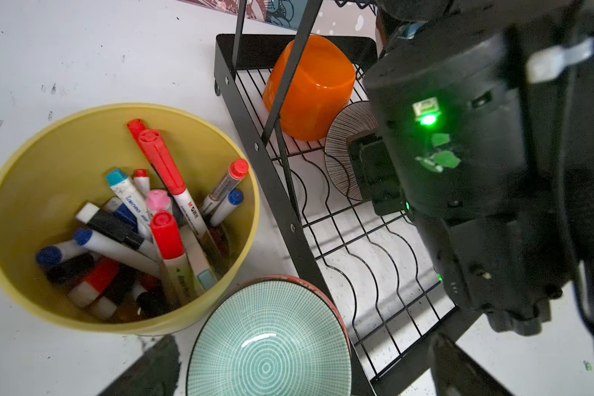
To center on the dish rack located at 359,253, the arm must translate right.
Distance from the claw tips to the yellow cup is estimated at 154mm.
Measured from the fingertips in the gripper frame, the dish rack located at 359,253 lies 75mm right, 119mm down and 202mm forward.
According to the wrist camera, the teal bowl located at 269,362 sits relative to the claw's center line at 126mm down.
